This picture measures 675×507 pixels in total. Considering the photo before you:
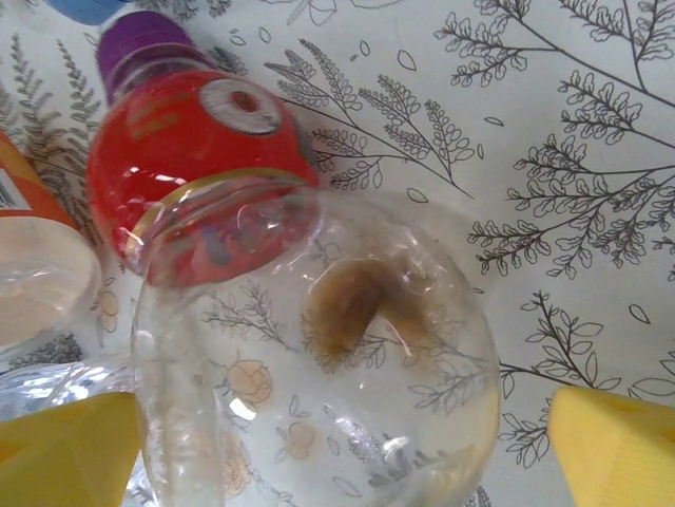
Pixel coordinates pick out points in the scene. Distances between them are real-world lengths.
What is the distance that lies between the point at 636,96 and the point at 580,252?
37 millimetres

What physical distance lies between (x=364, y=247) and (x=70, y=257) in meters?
0.102

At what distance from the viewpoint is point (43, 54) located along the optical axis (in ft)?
0.558

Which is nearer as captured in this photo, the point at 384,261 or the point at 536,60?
the point at 536,60

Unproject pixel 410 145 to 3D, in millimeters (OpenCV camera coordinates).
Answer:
(19, -30, 114)

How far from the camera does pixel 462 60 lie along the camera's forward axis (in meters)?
0.107

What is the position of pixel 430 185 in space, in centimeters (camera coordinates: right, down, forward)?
(2.5, -1.9, 11.3)

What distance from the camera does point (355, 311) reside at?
0.126 metres

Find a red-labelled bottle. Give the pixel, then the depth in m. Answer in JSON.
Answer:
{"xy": [200, 169], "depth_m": 0.095}

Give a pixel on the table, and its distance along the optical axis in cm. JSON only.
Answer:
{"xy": [570, 127], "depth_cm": 9.9}

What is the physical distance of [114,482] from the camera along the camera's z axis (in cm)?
8.4

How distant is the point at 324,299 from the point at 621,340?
8.0 centimetres

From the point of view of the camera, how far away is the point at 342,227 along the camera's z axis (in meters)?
0.124

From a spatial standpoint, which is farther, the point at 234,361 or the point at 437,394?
the point at 234,361

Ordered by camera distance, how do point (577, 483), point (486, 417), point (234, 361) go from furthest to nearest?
point (234, 361) → point (486, 417) → point (577, 483)

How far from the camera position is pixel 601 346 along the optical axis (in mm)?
101

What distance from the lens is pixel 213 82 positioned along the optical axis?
0.103 metres

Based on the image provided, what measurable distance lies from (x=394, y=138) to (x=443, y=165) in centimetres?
1.6

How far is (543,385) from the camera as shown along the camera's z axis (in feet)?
0.351
